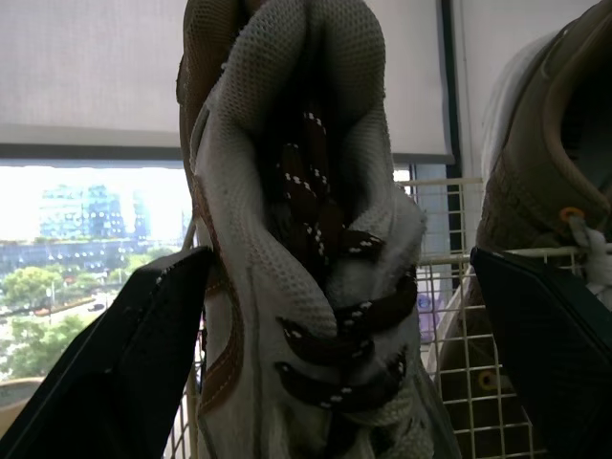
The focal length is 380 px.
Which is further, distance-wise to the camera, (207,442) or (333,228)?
(207,442)

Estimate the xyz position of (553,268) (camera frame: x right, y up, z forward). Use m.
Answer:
(0.052, -0.008, 0.079)

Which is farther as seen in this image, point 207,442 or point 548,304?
point 207,442

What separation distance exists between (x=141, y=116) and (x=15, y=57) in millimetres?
251

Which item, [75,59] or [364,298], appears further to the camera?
[75,59]

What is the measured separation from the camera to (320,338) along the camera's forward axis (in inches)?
2.69

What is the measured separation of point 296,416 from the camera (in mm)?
75

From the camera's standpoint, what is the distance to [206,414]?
10.6cm

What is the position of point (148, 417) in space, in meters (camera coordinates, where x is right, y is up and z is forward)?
(-0.029, -0.034, 0.069)

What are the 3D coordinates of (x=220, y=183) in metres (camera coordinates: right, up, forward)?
(-0.018, 0.010, 0.080)

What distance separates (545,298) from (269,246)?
0.054 metres

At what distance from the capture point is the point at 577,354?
6.4 cm

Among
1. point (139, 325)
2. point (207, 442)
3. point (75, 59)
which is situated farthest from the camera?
point (75, 59)

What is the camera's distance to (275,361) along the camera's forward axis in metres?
0.076

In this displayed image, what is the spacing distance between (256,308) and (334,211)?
0.025m

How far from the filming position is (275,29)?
0.240ft

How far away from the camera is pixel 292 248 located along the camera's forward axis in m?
0.077

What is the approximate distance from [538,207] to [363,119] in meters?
0.147

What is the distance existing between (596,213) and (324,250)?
0.156m

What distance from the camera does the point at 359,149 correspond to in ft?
0.275

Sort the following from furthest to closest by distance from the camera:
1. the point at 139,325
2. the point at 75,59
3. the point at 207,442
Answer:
the point at 75,59 > the point at 207,442 > the point at 139,325

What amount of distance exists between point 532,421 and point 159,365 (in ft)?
0.246

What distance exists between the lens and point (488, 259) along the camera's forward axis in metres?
0.091
